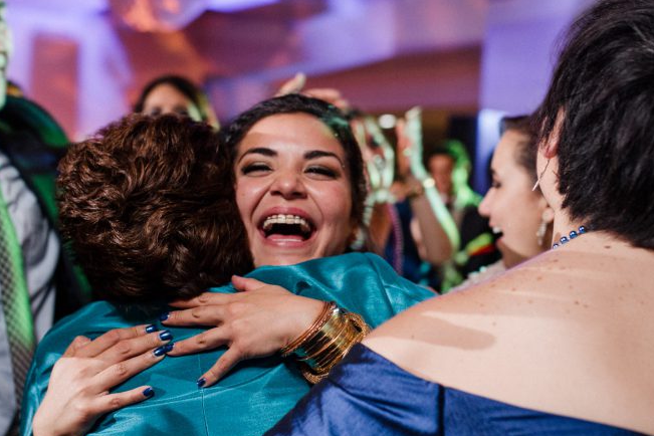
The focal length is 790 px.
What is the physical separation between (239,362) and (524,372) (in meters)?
0.49

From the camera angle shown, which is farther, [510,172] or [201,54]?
[201,54]

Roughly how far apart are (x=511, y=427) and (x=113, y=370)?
2.09ft

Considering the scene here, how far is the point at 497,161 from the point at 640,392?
143 cm

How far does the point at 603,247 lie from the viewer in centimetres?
98

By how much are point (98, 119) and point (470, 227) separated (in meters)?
5.96

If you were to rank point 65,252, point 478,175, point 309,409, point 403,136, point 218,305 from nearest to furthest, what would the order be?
point 309,409, point 218,305, point 65,252, point 403,136, point 478,175

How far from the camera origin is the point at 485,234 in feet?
9.66

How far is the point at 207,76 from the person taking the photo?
909 cm

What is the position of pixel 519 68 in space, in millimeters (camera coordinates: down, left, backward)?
(-1368, -1765, -7356)

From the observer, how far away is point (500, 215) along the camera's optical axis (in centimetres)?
222

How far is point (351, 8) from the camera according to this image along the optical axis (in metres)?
8.38

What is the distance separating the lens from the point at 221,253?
4.47 feet

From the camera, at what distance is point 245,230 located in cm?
145

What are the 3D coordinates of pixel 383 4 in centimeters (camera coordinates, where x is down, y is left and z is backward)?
(-220, -57, -818)

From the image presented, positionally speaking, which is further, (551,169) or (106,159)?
(106,159)

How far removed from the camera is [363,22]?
27.6 ft

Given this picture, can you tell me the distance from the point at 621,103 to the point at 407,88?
768 centimetres

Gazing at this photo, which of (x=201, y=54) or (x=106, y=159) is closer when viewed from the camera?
(x=106, y=159)

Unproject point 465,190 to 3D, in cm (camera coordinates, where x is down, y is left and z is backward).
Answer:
(-19, -94, -540)

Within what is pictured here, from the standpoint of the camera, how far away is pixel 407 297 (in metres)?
1.34

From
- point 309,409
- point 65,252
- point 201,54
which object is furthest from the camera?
point 201,54

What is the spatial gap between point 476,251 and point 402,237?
1.30 metres
